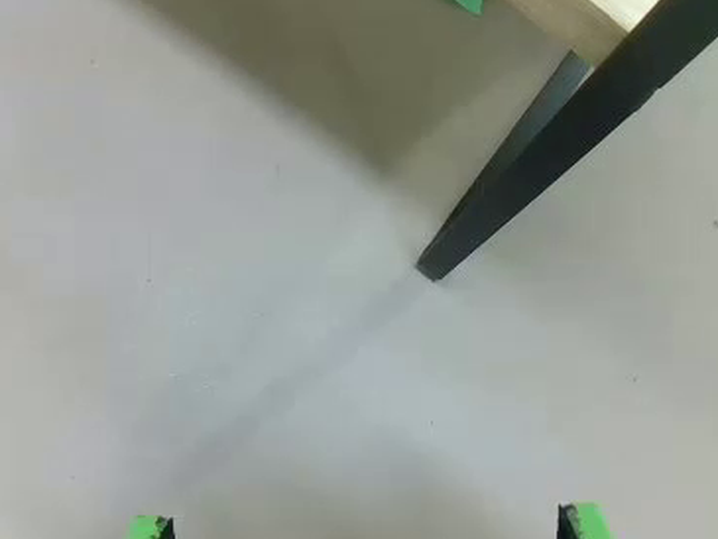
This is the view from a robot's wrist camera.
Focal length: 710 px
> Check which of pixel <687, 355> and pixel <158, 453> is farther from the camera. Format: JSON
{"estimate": "pixel <687, 355>"}
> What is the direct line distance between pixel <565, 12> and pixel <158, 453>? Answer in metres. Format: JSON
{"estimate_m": 0.198}
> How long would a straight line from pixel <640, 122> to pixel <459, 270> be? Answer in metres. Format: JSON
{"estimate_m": 0.116}
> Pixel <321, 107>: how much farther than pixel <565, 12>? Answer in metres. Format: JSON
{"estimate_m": 0.156}
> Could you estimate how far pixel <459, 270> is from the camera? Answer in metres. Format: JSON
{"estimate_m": 0.275}
